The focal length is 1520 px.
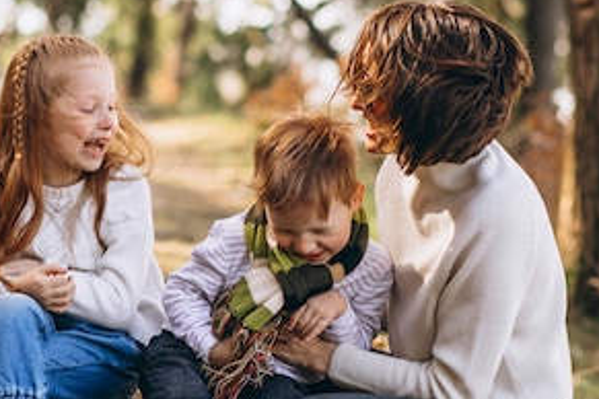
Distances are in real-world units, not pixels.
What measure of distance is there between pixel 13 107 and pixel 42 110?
117 mm

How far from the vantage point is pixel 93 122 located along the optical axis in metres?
4.09

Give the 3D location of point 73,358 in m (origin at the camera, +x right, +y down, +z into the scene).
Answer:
(-0.59, 0.42, 3.96)

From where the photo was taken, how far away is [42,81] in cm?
412

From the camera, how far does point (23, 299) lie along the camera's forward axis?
386 cm

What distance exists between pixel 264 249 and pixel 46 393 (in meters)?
0.66

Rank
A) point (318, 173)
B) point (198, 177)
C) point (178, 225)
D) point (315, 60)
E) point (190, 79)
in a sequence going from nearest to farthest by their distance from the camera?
point (318, 173) → point (178, 225) → point (198, 177) → point (315, 60) → point (190, 79)

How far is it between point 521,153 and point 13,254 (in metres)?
6.39

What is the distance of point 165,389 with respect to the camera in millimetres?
3800

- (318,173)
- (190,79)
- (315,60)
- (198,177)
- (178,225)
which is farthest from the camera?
(190,79)

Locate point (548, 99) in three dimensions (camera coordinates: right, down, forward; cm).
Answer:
(196, -78, 1210)

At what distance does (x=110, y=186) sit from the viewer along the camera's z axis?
415 cm

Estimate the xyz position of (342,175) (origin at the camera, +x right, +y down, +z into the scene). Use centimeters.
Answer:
(11, -6, 380)

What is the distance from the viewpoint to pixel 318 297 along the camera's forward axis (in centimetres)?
386

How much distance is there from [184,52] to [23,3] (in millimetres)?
20377

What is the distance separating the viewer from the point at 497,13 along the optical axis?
17.9 metres

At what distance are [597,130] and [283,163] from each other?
4734 millimetres

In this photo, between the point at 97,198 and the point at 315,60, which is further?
the point at 315,60

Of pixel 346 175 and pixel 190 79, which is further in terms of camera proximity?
pixel 190 79

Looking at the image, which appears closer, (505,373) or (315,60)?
(505,373)

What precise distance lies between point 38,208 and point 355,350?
943mm

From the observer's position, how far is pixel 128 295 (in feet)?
13.2

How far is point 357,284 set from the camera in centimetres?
398
